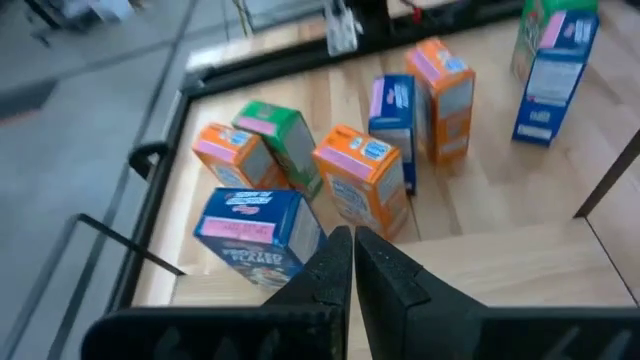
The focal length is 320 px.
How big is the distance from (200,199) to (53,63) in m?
3.875

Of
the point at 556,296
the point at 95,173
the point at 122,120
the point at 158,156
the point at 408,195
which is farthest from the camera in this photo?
the point at 122,120

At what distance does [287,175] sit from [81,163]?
91.56 inches

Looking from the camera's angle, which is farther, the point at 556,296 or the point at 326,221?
the point at 326,221

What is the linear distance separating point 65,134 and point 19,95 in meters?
1.161

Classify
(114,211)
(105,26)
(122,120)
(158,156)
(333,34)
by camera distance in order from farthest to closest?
(105,26)
(122,120)
(114,211)
(333,34)
(158,156)

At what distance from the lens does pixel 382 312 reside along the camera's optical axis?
0.071 metres

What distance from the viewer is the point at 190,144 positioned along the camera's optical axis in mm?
548

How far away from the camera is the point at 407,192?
1.234 ft

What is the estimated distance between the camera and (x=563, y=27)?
30.3cm

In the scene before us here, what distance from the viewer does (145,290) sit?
0.404 m

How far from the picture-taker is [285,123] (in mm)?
332

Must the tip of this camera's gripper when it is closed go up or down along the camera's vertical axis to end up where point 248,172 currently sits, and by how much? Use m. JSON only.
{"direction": "up", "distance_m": 0.030}

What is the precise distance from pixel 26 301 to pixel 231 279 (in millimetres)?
1897

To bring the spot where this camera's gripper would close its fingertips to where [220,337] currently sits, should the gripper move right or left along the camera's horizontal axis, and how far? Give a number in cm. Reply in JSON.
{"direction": "left", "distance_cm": 2.1}

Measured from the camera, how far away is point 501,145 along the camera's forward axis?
0.390 metres

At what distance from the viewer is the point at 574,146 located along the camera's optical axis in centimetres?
36.5

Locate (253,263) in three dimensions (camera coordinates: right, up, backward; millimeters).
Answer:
(-52, -61, -245)

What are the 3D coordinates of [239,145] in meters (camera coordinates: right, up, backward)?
(-0.084, 0.038, -0.328)

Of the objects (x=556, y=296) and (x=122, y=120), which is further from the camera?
(x=122, y=120)

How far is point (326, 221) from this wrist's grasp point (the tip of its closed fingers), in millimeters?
286

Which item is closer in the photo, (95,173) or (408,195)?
(408,195)

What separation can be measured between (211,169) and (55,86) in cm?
349.8

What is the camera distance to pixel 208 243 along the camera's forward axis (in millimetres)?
236

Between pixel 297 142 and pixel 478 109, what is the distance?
25.5 cm

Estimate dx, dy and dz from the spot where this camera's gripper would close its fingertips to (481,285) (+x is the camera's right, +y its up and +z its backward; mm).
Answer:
(122, -67, -160)

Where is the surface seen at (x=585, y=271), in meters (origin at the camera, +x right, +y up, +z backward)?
(0.209, -0.071, -0.255)
